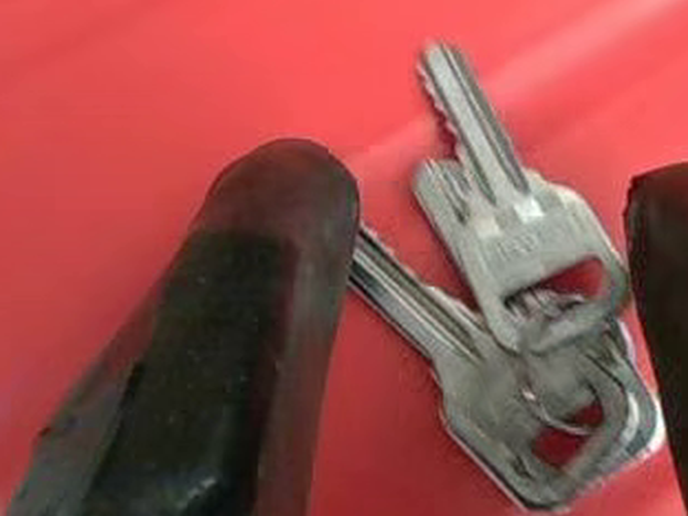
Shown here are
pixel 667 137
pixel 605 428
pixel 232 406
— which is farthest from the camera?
pixel 667 137

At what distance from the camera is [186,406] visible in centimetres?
5.9

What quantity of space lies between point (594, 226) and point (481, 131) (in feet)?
0.064

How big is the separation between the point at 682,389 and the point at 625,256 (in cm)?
3.2

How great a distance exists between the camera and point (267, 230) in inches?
2.98

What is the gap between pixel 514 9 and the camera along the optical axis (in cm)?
12.6

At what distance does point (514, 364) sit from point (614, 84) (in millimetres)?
44

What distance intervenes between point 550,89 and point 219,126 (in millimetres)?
46

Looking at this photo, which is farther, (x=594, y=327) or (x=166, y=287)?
(x=594, y=327)

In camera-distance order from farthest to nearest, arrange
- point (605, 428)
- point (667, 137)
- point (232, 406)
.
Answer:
point (667, 137), point (605, 428), point (232, 406)

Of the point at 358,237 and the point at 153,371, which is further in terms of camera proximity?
the point at 358,237

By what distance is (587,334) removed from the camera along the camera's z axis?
0.103m

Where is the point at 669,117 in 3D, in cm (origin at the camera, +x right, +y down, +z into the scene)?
(4.5, -1.9, 12.0)

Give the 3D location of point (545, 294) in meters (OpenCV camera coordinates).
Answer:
(0.025, 0.004, 0.109)

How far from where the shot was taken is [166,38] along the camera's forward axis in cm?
12.8

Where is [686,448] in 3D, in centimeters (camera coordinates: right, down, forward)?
(3.3, 1.8, 8.5)

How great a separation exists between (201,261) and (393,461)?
0.156 feet

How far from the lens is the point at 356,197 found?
10.8 cm

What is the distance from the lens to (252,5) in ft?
0.422

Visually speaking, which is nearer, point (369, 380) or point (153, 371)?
point (153, 371)

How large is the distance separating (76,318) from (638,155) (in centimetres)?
7.6

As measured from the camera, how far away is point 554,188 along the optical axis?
0.372 ft

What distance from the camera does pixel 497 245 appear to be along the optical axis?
0.111 metres
